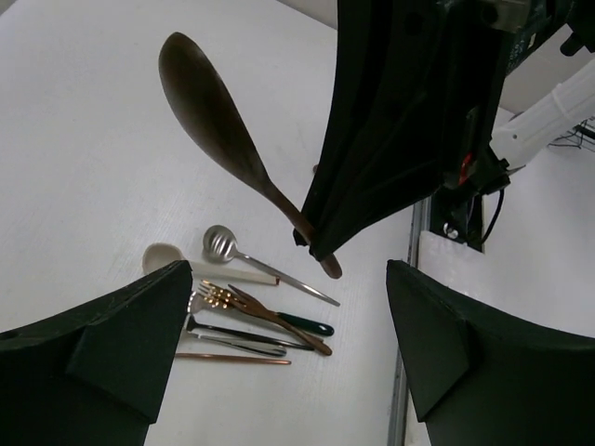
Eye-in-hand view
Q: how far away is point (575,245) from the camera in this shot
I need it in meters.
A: It's roughly 0.740 m from the lens.
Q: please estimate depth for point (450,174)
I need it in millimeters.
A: Somewhere near 185 mm.
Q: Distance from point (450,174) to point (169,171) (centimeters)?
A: I'd say 41.9 cm.
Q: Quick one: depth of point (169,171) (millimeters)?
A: Roughly 510 mm from the viewpoint.
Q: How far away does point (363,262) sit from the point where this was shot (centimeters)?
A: Roughly 55.7 cm from the viewpoint.
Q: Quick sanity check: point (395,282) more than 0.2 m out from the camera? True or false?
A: False.
